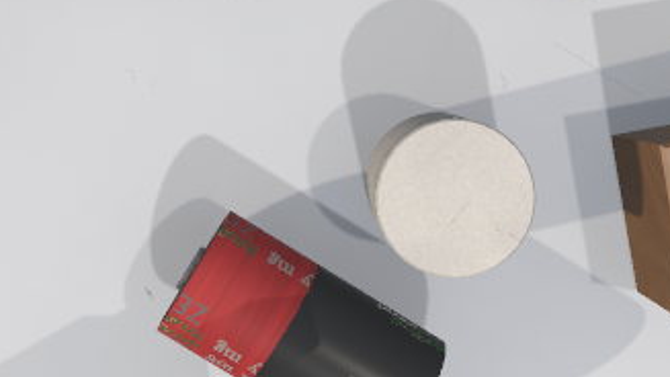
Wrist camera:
What is the distance between the cylinder at [451, 193] and the battery at [304, 339], measured point to point, in cm?

4.7

The cylinder at [451, 193] — depth, in cm?

25.2

Not the pixel distance, the real one: how far is the point at [99, 177] from the point at [195, 373], in cm?

5.5

distance from camera to the battery at [304, 339], in cm?

25.9

